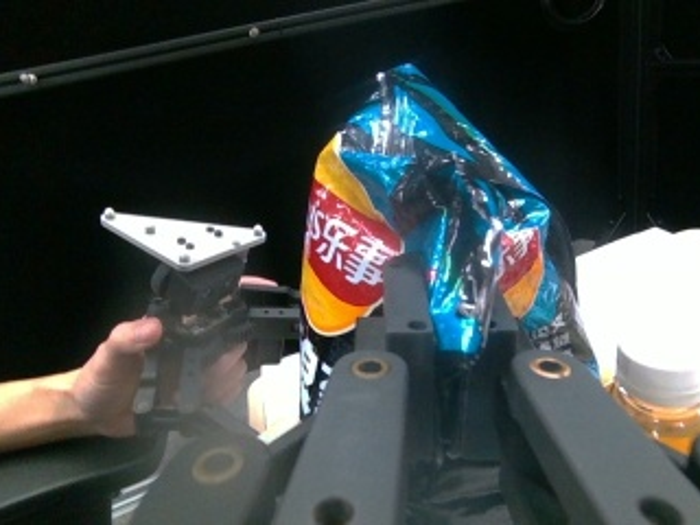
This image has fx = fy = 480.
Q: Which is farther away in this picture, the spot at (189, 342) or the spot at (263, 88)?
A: the spot at (263, 88)
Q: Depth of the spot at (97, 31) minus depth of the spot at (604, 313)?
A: roughly 25 inches
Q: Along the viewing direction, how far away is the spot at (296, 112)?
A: roughly 48 inches
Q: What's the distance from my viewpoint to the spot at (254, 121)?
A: roughly 47 inches
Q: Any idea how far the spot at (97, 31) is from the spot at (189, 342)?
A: roughly 42 inches
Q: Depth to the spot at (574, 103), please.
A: roughly 56 inches
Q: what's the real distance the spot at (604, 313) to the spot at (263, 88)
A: roughly 39 inches
